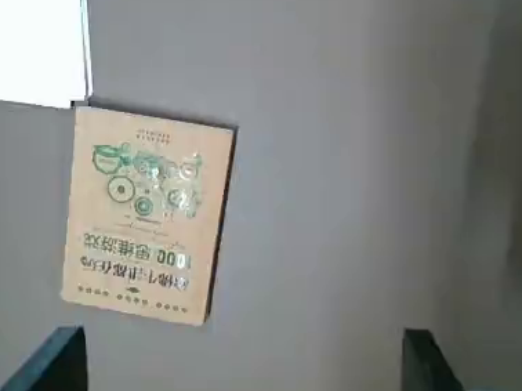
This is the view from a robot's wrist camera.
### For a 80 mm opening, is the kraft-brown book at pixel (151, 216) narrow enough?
no

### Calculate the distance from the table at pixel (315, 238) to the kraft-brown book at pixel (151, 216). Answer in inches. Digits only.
7.3

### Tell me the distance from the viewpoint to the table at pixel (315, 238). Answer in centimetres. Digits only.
60.3

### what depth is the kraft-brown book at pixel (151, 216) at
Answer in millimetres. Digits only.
593

